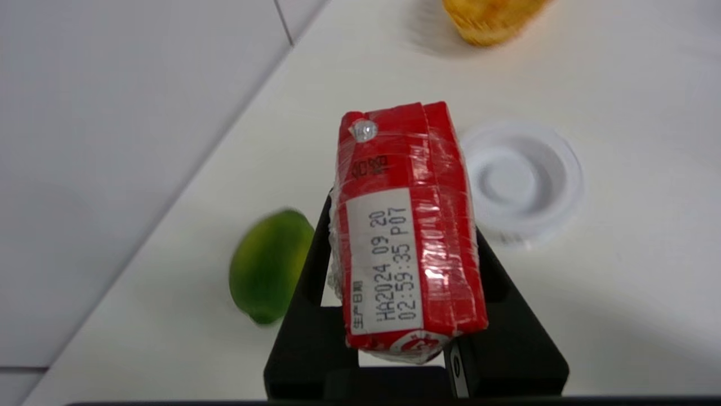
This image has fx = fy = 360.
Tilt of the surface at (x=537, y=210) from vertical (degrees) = 62
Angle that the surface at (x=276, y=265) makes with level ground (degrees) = 20
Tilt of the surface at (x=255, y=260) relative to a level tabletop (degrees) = 7
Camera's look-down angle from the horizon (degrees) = 62
